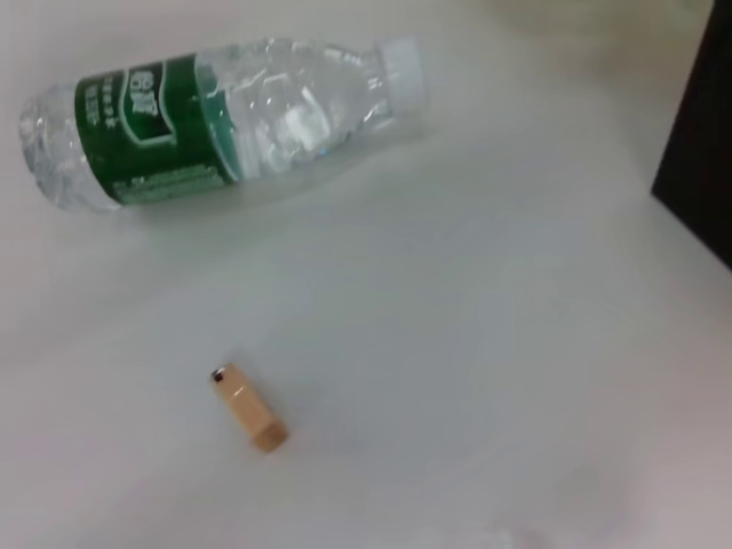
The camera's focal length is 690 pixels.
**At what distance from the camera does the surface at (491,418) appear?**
26.2 centimeters

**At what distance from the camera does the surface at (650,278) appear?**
28.1 centimeters

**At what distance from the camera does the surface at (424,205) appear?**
31.5 centimeters

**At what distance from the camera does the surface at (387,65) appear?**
30.2 centimeters

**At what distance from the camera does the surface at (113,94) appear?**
29.4 centimeters

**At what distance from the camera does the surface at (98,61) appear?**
39.6 centimeters

